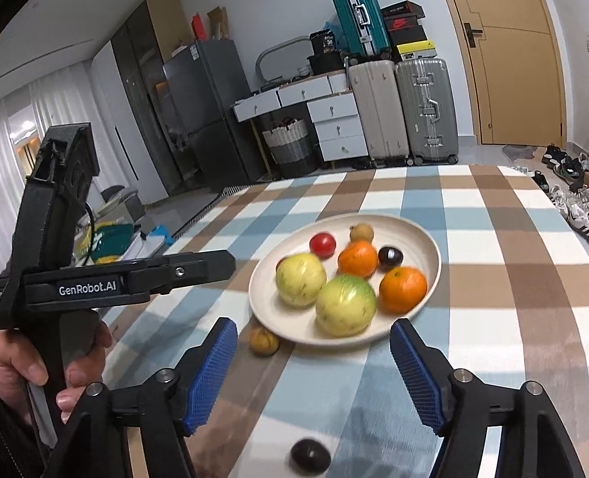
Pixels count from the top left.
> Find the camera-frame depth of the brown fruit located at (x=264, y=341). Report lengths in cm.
23.4
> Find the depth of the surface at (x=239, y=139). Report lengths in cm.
237.2
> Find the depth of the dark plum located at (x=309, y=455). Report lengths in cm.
13.1
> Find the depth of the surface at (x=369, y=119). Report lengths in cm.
181.9
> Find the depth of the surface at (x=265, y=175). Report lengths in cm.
262.4
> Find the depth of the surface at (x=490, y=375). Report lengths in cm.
14.7
